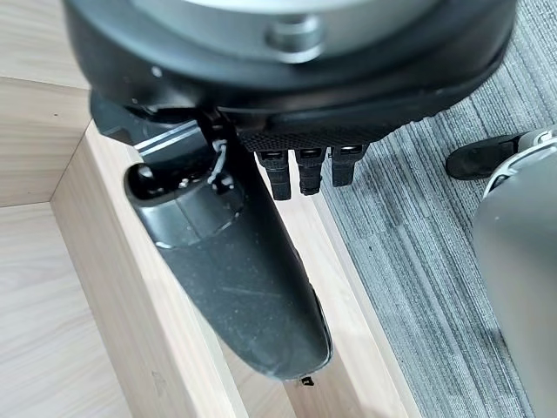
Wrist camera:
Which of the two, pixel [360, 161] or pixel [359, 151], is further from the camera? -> pixel [360, 161]
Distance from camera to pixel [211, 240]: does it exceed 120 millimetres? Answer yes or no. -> no
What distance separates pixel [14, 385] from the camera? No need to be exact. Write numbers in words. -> three hundred ninety-six millimetres
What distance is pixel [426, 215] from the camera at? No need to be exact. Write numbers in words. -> five hundred eighty-five millimetres
